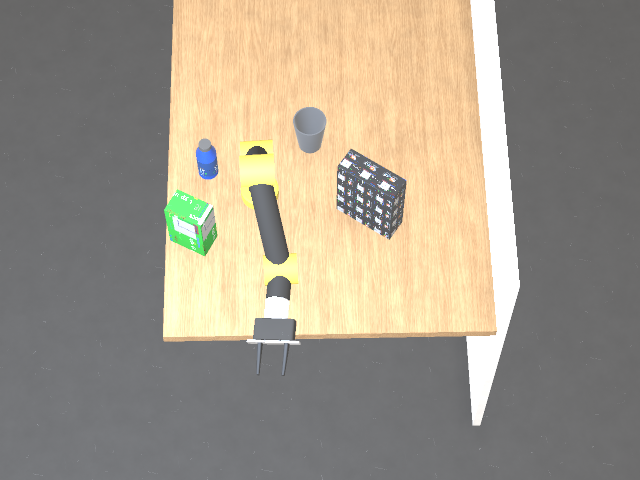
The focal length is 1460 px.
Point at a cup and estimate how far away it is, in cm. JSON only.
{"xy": [309, 128], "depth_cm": 358.4}
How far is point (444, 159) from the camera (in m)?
3.574
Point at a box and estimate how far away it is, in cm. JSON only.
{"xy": [191, 222], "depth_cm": 332.1}
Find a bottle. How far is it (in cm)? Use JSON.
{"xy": [206, 159], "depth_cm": 346.5}
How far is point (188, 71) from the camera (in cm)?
369.0
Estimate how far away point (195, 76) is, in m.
3.683
